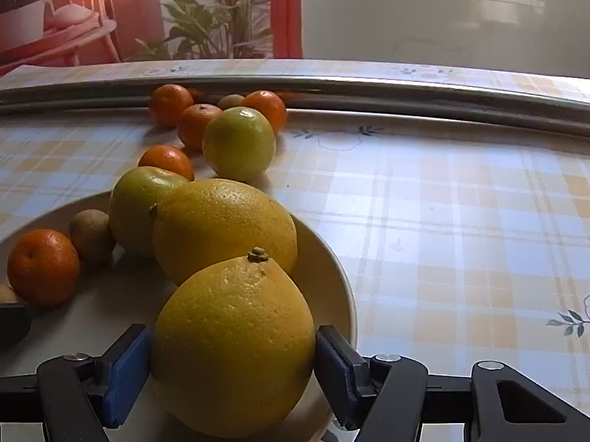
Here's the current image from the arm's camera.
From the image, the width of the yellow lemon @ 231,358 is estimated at 0.047 m.
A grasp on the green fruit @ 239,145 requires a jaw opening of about 0.044 m.
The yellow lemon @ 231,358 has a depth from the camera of 0.117 m.
